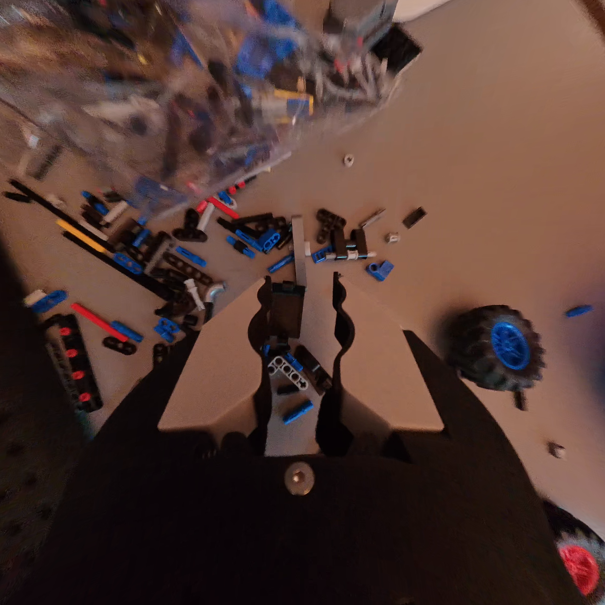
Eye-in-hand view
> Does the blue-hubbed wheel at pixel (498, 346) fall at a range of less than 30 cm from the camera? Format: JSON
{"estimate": true}
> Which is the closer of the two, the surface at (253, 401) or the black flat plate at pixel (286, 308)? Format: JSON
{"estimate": "surface at (253, 401)"}
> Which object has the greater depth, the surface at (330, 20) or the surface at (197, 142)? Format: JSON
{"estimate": "surface at (330, 20)"}
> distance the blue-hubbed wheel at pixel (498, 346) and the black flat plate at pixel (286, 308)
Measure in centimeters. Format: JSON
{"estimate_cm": 14.1}
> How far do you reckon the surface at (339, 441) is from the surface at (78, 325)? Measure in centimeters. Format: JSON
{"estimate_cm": 21.0}
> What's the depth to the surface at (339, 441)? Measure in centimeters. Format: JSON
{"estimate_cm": 18.2}
